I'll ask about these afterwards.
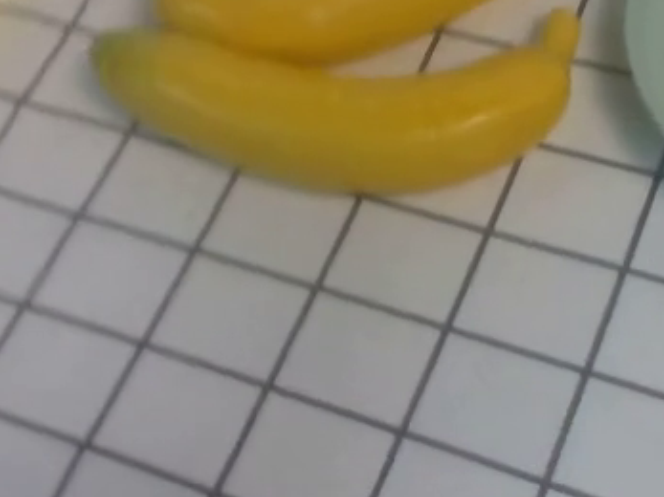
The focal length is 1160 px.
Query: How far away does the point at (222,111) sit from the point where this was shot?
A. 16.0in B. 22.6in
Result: A
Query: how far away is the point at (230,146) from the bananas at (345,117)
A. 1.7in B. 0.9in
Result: A
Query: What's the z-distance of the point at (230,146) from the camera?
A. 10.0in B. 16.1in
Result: B
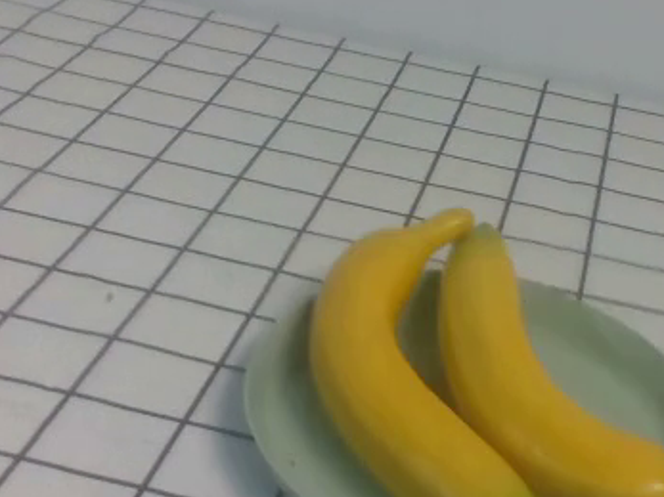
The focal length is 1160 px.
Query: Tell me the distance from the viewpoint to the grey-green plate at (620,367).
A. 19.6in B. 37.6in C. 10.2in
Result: A
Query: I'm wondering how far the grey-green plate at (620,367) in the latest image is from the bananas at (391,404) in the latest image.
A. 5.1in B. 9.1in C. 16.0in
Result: A
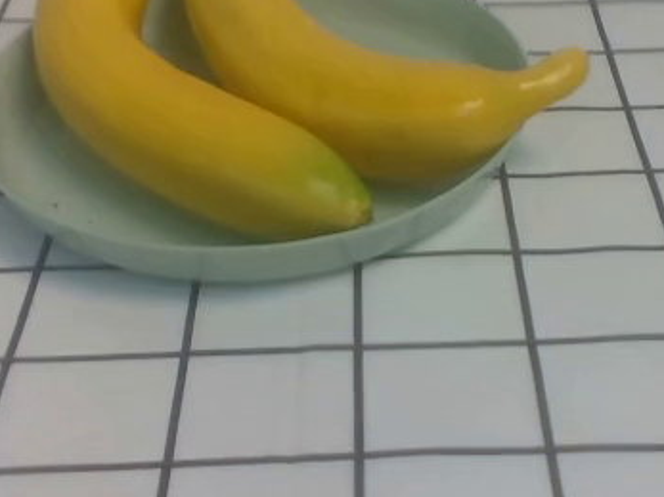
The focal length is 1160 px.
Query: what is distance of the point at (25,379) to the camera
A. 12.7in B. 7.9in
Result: A
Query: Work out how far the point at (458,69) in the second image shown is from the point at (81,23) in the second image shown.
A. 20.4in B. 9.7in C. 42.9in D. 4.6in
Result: B
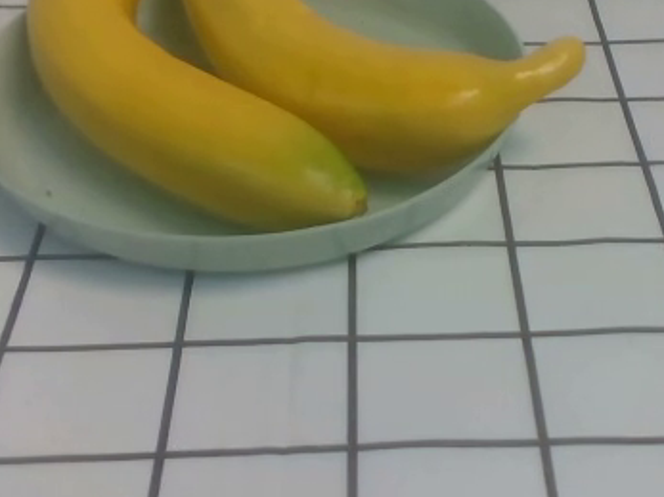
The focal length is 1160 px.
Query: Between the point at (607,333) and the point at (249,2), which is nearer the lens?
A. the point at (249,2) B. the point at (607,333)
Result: B
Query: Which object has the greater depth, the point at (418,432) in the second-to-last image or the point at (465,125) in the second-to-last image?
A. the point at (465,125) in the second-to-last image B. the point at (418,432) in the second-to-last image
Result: A
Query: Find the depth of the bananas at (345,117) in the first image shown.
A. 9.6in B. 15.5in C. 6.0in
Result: B
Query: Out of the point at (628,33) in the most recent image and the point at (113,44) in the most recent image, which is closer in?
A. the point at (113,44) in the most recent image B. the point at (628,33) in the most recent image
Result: A
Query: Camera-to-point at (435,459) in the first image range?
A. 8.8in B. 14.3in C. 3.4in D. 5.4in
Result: B
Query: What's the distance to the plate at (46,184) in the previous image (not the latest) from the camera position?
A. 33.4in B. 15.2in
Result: B
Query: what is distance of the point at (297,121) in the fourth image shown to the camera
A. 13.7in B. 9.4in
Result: A
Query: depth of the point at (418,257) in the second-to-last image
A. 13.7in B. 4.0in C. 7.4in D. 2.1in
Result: A
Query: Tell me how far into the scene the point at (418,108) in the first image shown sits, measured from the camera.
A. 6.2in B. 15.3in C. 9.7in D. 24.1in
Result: B
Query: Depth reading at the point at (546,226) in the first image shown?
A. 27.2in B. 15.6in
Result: B
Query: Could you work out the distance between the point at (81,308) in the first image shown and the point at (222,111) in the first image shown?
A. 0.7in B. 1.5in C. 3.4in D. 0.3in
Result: C
